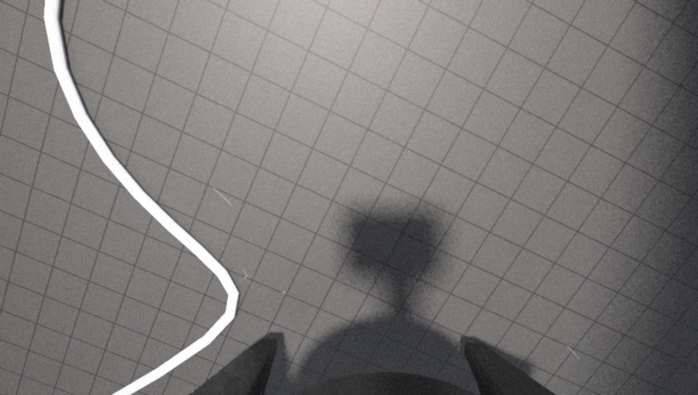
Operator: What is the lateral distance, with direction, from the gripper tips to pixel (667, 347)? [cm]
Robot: right by 13.8
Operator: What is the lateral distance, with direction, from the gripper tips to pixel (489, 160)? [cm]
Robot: right by 4.7
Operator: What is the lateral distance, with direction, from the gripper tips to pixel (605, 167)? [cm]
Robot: right by 9.4
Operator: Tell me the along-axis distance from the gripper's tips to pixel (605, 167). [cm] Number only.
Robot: 0.8
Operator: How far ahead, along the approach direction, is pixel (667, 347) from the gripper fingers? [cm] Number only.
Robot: 1.2
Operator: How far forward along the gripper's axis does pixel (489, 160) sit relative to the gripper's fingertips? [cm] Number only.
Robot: 0.8
